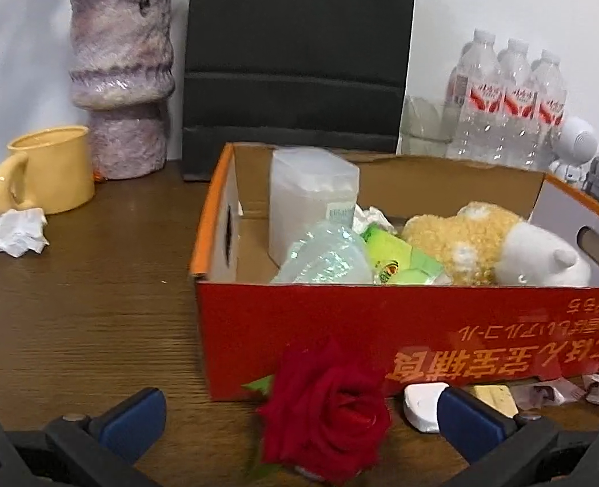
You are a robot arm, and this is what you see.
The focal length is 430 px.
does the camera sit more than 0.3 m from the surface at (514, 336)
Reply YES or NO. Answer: NO.
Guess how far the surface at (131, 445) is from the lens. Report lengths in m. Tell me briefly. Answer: Close to 0.108 m.
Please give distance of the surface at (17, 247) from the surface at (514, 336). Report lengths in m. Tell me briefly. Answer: Close to 0.374 m.
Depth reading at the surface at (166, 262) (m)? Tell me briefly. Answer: 0.323 m from the camera.
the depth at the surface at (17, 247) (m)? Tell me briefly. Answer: Roughly 0.311 m from the viewpoint.
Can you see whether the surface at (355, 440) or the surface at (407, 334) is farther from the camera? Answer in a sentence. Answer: That's the surface at (407, 334).
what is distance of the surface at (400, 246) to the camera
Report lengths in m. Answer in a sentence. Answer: Its depth is about 0.259 m.
